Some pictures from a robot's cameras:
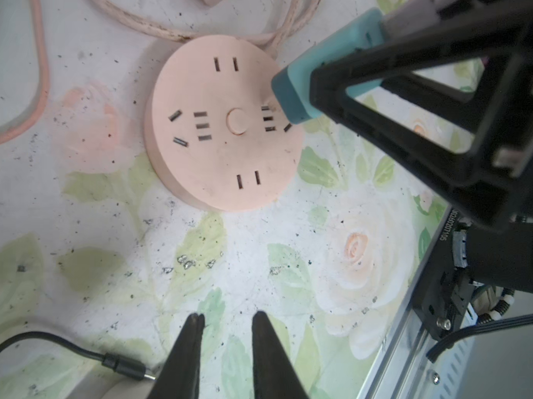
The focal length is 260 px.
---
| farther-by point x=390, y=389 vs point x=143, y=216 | 0.118 m |
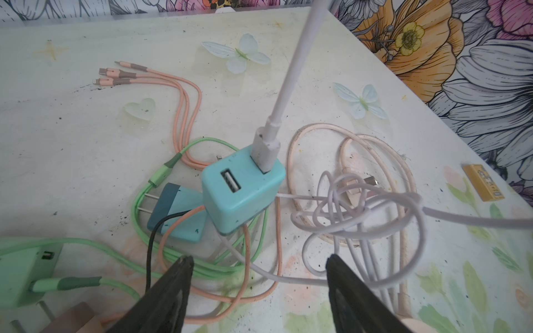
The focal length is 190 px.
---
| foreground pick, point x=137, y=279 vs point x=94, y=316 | point x=94, y=316 |
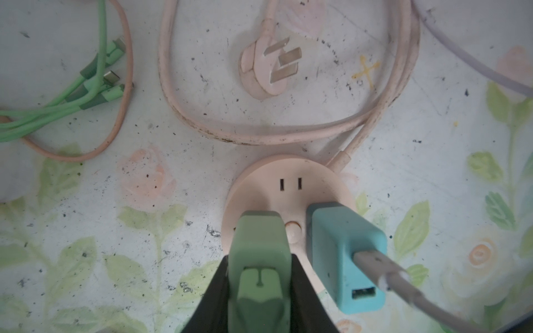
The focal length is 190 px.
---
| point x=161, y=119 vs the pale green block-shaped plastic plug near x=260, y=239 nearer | the pale green block-shaped plastic plug near x=260, y=239 |
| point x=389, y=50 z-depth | 0.156 m |
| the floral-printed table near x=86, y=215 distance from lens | 0.149 m |
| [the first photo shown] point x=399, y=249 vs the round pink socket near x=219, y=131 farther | point x=399, y=249 |
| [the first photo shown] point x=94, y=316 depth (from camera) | 0.133 m |
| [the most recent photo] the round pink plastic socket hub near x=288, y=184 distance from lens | 0.128 m |
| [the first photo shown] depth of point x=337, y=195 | 0.238 m |
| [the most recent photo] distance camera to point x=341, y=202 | 0.132 m |
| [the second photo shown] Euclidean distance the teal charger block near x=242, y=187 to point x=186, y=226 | 0.097 m |
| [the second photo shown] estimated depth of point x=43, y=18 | 0.276 m |
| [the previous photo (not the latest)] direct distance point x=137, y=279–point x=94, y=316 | 0.031 m |
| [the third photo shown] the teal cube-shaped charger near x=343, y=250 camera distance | 0.090 m |
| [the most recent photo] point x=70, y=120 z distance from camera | 0.141 m |
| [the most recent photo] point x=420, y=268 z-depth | 0.179 m |
